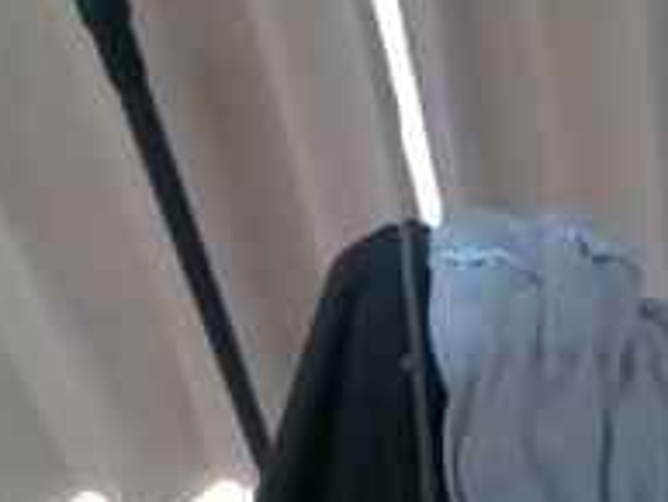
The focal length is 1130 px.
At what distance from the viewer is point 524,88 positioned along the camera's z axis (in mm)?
1013

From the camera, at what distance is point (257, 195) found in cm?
110.7

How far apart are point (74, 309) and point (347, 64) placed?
1.367ft

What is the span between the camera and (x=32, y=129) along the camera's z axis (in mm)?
1050

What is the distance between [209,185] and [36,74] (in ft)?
0.603

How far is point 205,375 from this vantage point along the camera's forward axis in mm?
1250

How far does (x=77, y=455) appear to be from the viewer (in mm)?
1391

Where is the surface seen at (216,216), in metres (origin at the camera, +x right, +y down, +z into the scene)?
(-0.110, -0.033, 1.106)

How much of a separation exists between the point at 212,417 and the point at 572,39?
1.972ft

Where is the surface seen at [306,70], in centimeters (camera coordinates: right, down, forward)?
(-2.1, -15.5, 99.8)

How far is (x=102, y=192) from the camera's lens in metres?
1.109

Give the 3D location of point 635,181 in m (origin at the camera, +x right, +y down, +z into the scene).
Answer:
(0.279, -0.063, 1.039)

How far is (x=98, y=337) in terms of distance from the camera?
1.217m

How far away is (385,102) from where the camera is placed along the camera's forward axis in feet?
3.250

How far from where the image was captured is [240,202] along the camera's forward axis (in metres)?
1.105
